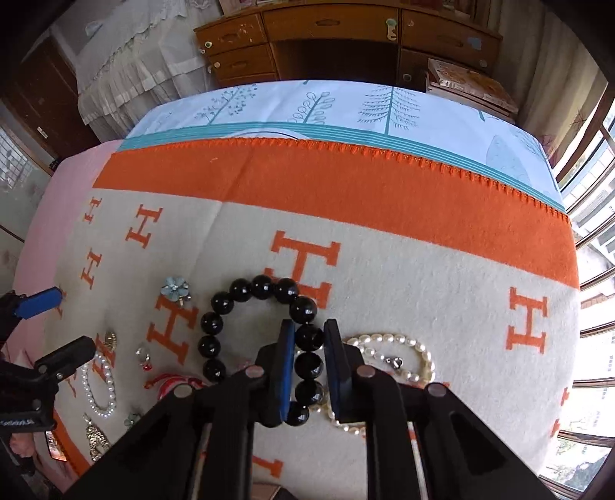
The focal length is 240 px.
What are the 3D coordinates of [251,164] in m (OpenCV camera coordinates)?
(-0.050, -0.089, 0.192)

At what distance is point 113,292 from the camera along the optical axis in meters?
0.175

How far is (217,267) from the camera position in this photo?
16.2 cm

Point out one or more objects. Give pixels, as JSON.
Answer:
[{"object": "rice-pearl bracelet", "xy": [404, 342]}, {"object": "black bead bracelet", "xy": [246, 292]}]

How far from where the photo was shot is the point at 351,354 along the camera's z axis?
9.1 centimetres

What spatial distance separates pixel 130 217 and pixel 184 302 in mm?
143

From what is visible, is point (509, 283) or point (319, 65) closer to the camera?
point (509, 283)

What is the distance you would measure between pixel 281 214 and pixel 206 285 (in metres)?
0.076

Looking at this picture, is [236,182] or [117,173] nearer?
[236,182]

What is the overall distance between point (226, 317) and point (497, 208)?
0.736ft

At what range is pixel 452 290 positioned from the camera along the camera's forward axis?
130mm

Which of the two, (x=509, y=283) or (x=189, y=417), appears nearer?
(x=189, y=417)

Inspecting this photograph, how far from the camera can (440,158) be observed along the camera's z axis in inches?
6.52

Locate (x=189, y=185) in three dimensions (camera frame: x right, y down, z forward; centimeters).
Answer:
(-11.5, -7.7, 19.9)

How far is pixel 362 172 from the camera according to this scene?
0.170 meters

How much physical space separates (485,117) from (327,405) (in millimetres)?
336

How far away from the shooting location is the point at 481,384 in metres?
0.106

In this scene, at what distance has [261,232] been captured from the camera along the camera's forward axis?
16.6 centimetres
